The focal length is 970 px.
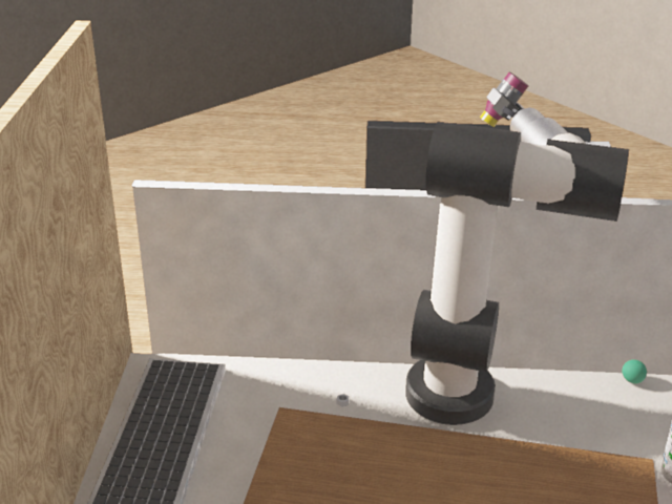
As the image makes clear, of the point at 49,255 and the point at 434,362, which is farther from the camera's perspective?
the point at 434,362

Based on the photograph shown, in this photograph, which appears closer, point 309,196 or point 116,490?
point 116,490

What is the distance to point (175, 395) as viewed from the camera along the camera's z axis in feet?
5.064

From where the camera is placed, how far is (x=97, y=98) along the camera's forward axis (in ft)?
4.627

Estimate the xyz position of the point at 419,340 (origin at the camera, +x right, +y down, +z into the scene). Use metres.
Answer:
(0.126, 0.134, 1.464)

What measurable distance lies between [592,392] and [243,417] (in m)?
0.569

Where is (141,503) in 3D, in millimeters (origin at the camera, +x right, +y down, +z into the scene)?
(-270, 349, 1350)

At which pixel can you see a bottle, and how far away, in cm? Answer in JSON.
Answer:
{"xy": [508, 91], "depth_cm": 164.2}

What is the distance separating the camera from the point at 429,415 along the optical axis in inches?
59.54

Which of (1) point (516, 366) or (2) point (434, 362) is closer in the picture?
(2) point (434, 362)

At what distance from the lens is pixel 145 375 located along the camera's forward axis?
1.589m

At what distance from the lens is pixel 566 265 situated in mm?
1742

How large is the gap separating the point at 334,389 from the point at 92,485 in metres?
0.409

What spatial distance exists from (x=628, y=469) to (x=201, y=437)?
2.094ft

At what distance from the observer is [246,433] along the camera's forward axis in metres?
1.496

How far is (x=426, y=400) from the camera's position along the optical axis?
1.510 metres

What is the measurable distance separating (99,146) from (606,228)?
871 millimetres

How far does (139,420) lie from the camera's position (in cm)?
149.8

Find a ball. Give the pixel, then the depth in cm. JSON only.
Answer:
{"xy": [634, 372], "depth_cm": 157.9}
